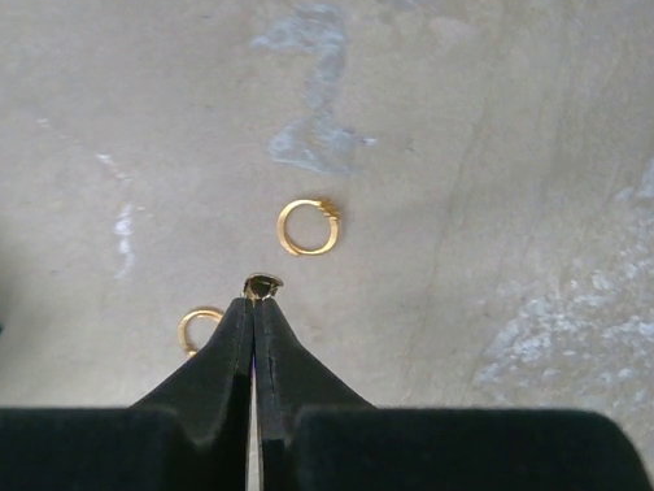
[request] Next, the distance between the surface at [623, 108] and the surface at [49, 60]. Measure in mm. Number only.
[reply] 201
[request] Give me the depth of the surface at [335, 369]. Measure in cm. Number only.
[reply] 22.0
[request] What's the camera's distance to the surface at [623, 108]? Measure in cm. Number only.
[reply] 19.4
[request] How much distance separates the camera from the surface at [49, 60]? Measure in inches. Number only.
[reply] 7.9
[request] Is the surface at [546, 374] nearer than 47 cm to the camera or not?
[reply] yes
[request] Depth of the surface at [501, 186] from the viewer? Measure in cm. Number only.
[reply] 20.2
